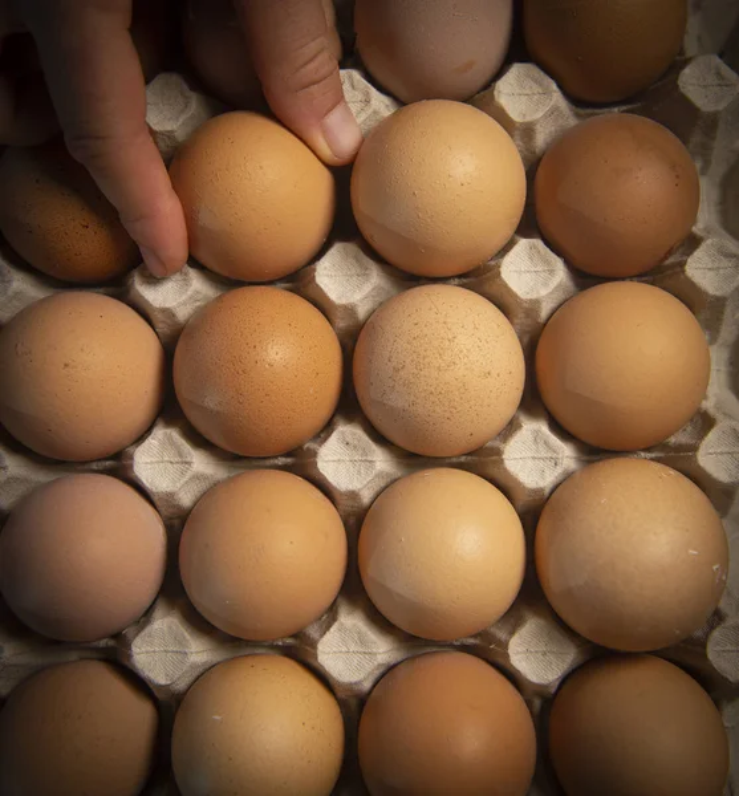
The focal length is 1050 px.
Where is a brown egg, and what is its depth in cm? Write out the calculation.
Position in the image: (632, 555)
Endpoints: (560, 486), (703, 624)
Size in pixels = √((703 - 560)² + (624 - 486)²) = 199 px
Physical size ≈ 4.9 cm
Depth = focal length · physical size / size in pixels = 1050 · 4.9 / 199 = 25.9 cm
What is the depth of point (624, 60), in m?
0.273
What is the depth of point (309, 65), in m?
0.261
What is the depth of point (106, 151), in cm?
25.1
